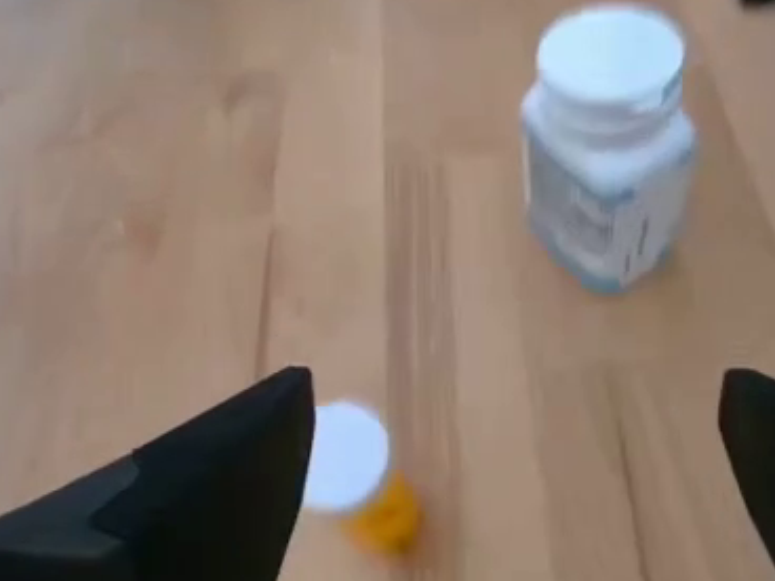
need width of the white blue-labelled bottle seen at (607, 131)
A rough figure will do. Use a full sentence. Width-wise, the white blue-labelled bottle seen at (607, 131) comes in at 51 millimeters.
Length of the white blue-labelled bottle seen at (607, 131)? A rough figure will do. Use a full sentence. The span of the white blue-labelled bottle seen at (607, 131) along its longest direction is 90 millimeters.
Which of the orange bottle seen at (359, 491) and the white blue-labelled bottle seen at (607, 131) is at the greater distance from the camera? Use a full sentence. Between the white blue-labelled bottle seen at (607, 131) and the orange bottle seen at (359, 491), the one that lies farther from the camera is the white blue-labelled bottle.
